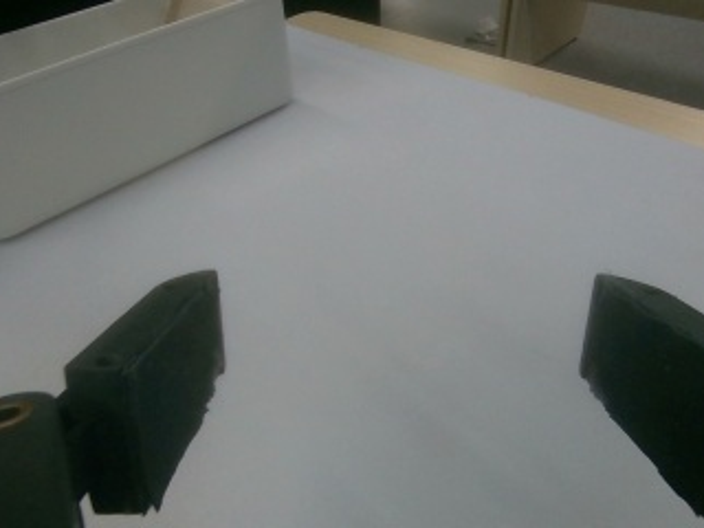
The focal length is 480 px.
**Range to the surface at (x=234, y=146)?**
0.377 metres.

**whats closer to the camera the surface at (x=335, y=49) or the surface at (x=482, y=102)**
The surface at (x=482, y=102).

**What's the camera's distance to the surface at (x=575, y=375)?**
0.216 metres.

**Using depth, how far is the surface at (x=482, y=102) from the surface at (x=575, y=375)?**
0.255 metres.

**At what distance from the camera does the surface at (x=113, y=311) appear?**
0.270 metres.

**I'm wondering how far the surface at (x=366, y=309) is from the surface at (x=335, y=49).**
0.338 metres.

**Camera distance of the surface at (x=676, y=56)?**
1.804 metres.

